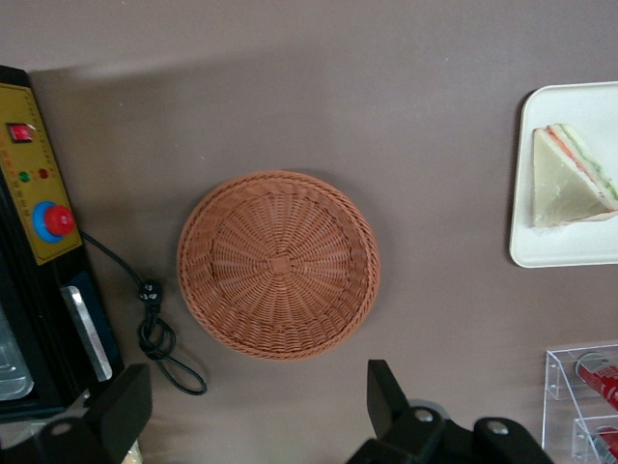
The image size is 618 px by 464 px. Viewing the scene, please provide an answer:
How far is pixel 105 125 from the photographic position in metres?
0.546

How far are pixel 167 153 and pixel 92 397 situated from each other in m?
0.379

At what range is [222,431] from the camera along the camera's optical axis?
69.5 centimetres

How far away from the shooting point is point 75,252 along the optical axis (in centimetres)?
56.4

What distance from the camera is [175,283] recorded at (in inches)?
24.14

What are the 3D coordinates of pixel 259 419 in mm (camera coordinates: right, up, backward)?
(-96, -334, -685)

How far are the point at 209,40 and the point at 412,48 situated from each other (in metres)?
0.280

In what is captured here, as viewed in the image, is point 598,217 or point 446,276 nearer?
point 598,217

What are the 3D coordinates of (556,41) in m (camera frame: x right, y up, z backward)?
(0.331, 0.264, -0.504)

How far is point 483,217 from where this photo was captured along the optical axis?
0.572 metres

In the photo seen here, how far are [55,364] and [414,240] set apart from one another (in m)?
0.535

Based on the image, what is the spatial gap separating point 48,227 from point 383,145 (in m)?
0.479

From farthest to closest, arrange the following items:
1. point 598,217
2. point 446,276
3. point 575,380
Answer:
point 575,380 → point 446,276 → point 598,217

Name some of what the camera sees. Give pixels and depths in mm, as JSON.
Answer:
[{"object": "tray", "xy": [564, 247], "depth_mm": 580}]

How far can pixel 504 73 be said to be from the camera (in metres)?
0.516

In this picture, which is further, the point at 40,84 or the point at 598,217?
the point at 40,84

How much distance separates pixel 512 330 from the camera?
0.623 meters

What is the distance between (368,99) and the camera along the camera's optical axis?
0.528m
